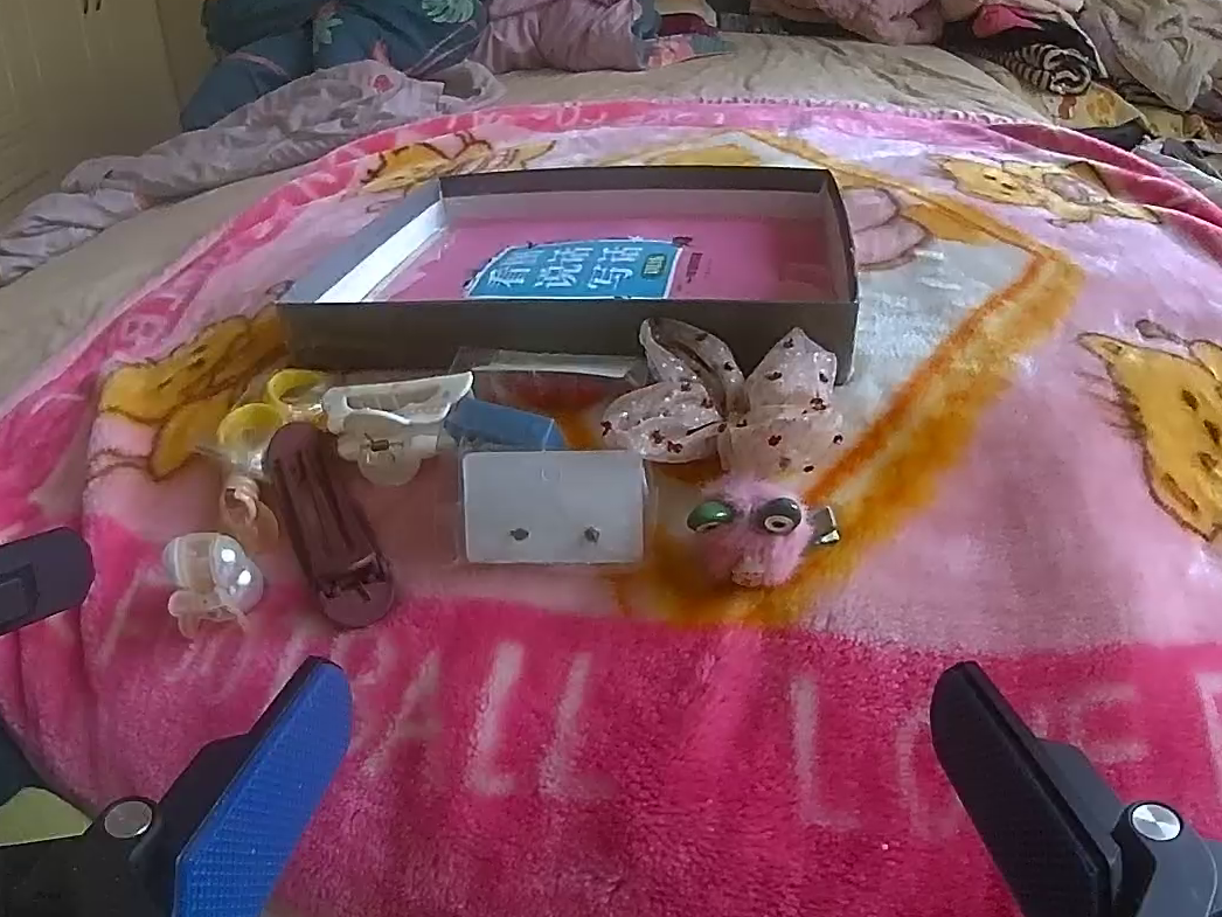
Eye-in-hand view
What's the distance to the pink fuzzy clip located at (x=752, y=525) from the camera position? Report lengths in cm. 23.1 centimetres
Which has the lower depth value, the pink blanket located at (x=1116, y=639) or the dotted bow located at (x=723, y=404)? the pink blanket
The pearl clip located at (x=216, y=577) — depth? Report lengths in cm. 23.0 centimetres
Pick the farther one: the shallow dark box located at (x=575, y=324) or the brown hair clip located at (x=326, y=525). the shallow dark box
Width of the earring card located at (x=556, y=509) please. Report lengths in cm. 4.0 centimetres
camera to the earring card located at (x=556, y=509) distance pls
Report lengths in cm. 25.0 centimetres
